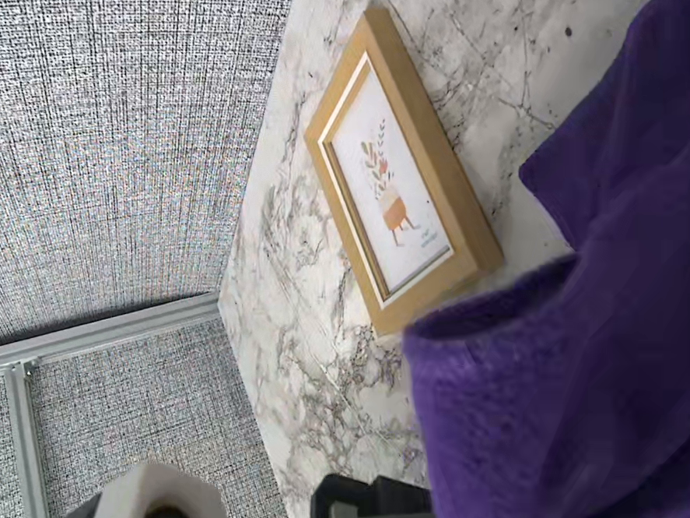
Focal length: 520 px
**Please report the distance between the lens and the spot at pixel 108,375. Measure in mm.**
Approx. 877 millimeters

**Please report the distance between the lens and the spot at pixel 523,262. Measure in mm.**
Approx. 323 millimeters

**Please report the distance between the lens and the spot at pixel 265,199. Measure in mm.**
Approx. 661 millimeters

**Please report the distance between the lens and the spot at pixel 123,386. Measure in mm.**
Approx. 876 millimeters

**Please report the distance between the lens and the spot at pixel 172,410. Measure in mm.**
Approx. 884 millimeters

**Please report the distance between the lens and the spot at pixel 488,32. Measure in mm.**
Approx. 314 millimeters

